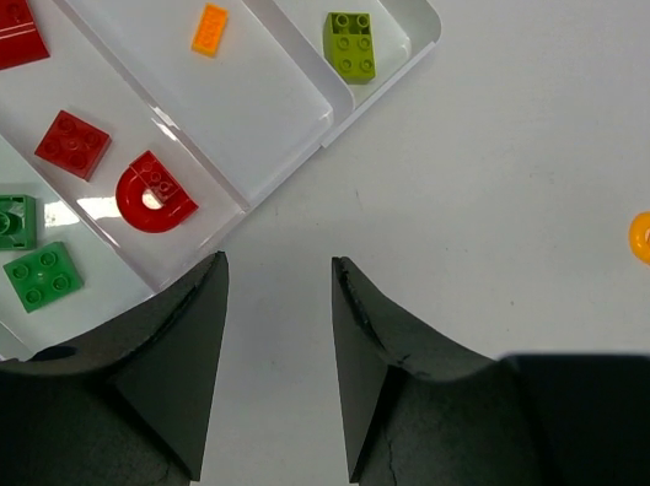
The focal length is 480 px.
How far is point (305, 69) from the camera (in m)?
0.35
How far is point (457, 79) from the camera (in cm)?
39.3
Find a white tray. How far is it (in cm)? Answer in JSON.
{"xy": [274, 106], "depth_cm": 34.7}
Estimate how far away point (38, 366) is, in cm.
6.4
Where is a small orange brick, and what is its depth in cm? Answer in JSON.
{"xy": [209, 30], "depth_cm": 32.9}
